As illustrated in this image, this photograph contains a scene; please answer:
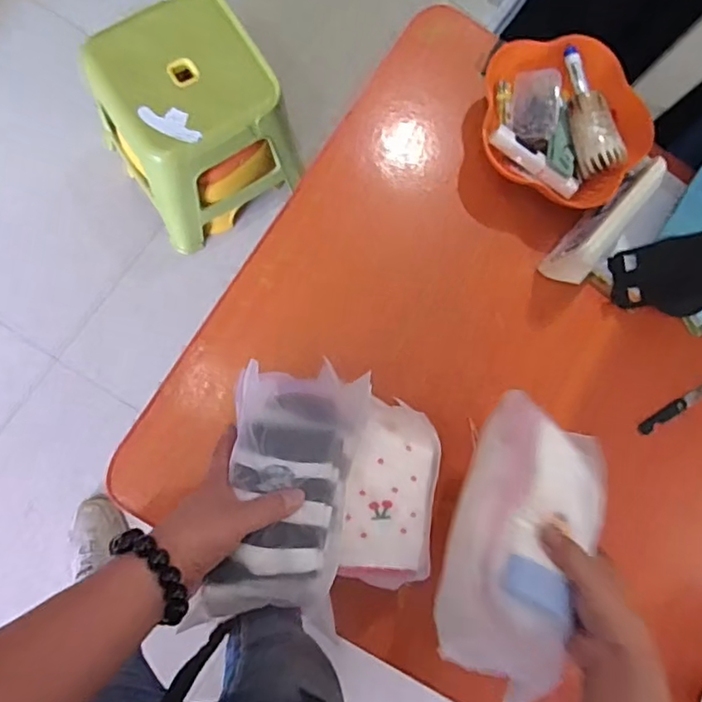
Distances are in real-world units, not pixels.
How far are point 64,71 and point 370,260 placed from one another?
1.060 meters

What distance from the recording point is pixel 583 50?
2.092 ft

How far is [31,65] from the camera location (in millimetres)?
1273

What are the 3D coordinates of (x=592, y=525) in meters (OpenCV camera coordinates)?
(0.203, 0.147, 0.482)

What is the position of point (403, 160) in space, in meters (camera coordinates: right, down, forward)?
(0.058, -0.210, 0.646)

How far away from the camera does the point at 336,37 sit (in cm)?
145.0

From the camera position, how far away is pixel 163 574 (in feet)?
1.287

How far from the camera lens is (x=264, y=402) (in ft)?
1.524

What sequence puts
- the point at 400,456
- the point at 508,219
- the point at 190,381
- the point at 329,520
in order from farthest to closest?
1. the point at 508,219
2. the point at 190,381
3. the point at 400,456
4. the point at 329,520

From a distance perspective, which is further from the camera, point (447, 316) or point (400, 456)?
point (447, 316)

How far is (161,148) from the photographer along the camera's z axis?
3.094 feet

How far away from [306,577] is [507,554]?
0.520ft

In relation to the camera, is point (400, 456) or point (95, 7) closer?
point (400, 456)

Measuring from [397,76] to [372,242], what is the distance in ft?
0.636

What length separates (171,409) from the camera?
0.586 m

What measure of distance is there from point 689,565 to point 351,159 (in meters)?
0.588

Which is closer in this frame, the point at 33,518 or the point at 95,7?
the point at 33,518

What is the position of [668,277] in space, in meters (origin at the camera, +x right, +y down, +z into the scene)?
(0.344, -0.080, 0.617)

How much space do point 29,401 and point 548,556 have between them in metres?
1.053

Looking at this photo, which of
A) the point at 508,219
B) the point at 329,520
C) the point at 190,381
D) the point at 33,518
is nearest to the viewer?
the point at 329,520

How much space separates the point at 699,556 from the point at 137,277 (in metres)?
1.084

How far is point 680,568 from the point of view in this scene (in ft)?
2.100

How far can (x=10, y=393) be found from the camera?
1152 mm
